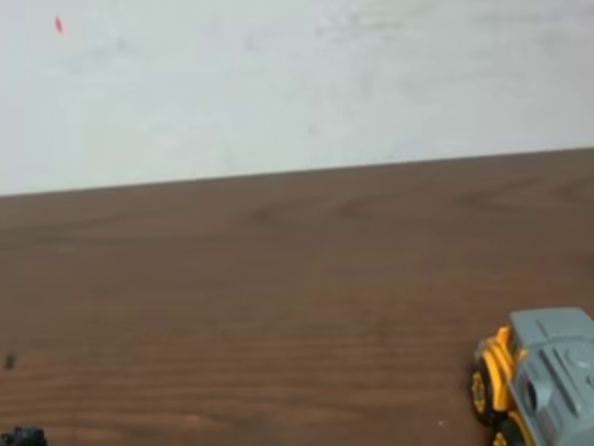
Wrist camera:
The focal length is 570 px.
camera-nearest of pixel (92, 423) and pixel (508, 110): Pixel (92, 423)
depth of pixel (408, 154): 60.7 cm
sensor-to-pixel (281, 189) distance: 58.1 cm
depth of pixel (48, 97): 56.7 cm
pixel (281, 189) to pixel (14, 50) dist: 27.9 cm
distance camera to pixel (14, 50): 54.5 cm
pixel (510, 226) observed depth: 48.1 cm
